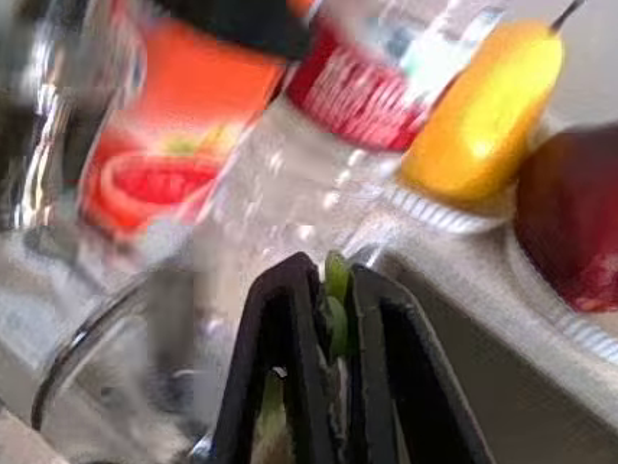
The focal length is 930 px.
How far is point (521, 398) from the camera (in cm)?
47.5
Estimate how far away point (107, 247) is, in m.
0.21
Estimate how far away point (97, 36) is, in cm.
20.3
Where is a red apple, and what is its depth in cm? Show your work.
Location: (595, 187)
Opposite edges: (583, 127), (613, 309)
Span in the image = sqrt((613 - 583)**2 + (309 - 127)**2) = 184 px
Actual span ~ 9.1 cm
Distance = focal length * actual span / span in the image = 930 * 9.1 / 184 = 46.0 cm
